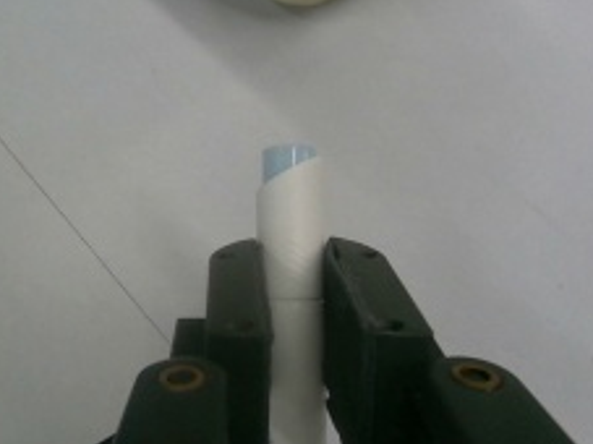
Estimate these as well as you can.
How far from the camera would you say pixel x=252, y=408 is?
a: 15 cm
b: 32 cm
c: 8 cm
c: 8 cm
How far from the camera would you say pixel x=137, y=278 is?
a: 16 cm
b: 8 cm
c: 4 cm
d: 2 cm
a: 16 cm
How far from the camera would you say pixel x=296, y=207 is?
a: 10 cm
b: 21 cm
a: 10 cm
How far from the camera would you say pixel x=453, y=53 is?
a: 7 cm
b: 12 cm
c: 34 cm
d: 20 cm
d: 20 cm
How far from the camera would you say pixel x=528, y=6 is?
a: 21 cm
b: 10 cm
a: 21 cm
